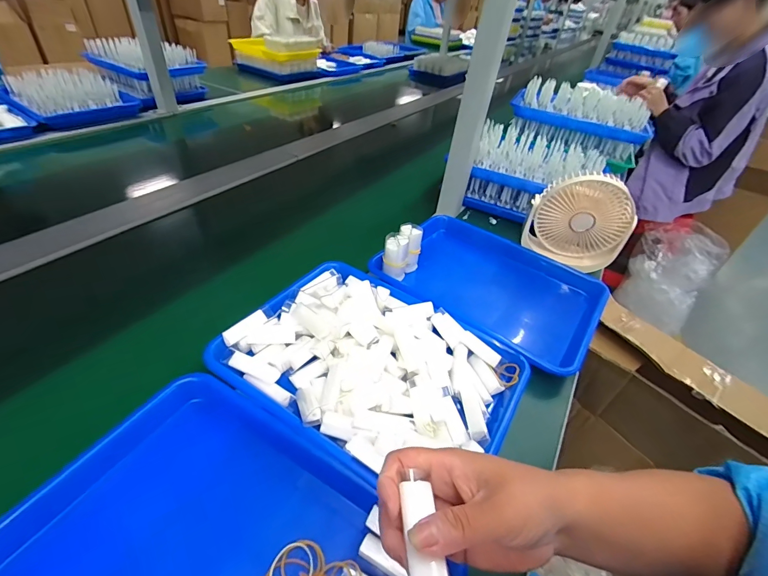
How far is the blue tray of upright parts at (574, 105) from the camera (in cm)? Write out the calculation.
Edge pixels: (516, 96), (653, 134)
Physical size ≈ 34.6 cm
Size in the image = √((653 - 516)² + (134 - 96)²) = 142 px
Focal length ≈ 360 px
Depth = focal length · physical size / size in the image = 360 · 34.6 / 142 = 87.7 cm
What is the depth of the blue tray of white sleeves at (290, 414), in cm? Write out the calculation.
Edge pixels: (260, 307), (504, 436)
Physical size ≈ 32.8 cm
Size in the image = √((504 - 260)² + (436 - 307)²) = 276 px
Depth = focal length · physical size / size in the image = 360 · 32.8 / 276 = 42.8 cm
